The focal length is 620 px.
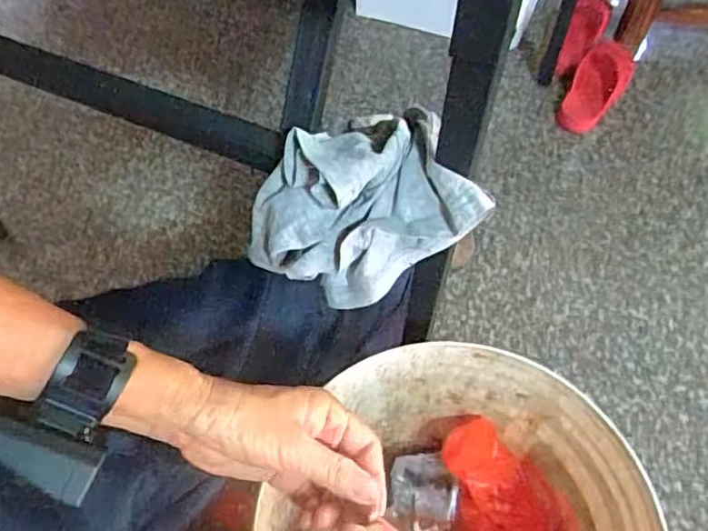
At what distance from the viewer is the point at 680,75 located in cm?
111.2

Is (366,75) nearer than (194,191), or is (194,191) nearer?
(194,191)

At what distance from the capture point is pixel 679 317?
34.64 inches

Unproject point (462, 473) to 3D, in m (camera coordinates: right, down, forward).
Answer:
(0.106, 0.203, 0.605)

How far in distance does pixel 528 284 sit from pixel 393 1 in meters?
0.629

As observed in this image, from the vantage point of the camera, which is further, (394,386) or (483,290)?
(483,290)

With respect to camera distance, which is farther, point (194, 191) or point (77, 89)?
point (194, 191)

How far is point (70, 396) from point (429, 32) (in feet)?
3.548

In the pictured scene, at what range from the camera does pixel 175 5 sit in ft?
4.328

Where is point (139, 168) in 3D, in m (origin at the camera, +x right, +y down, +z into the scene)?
(-0.372, -0.168, 1.070)

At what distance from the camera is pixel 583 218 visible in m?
0.972

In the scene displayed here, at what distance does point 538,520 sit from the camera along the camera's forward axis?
1.939 ft

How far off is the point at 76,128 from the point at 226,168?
0.992 feet

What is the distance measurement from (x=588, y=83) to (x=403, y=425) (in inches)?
27.88

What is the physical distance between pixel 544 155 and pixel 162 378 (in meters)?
0.846

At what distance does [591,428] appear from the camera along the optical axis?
49.1cm

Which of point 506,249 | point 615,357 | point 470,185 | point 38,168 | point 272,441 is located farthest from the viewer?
point 38,168

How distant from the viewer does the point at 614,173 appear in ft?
3.341

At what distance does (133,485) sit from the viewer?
372mm

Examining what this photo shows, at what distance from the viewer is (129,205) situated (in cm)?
102.4

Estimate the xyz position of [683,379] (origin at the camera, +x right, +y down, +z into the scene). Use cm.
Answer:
(44.6, 15.4, 83.5)

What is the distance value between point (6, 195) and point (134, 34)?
44.3 centimetres

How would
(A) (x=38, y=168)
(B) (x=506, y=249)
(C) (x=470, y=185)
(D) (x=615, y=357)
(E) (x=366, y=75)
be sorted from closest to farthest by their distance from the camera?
(C) (x=470, y=185)
(D) (x=615, y=357)
(B) (x=506, y=249)
(A) (x=38, y=168)
(E) (x=366, y=75)
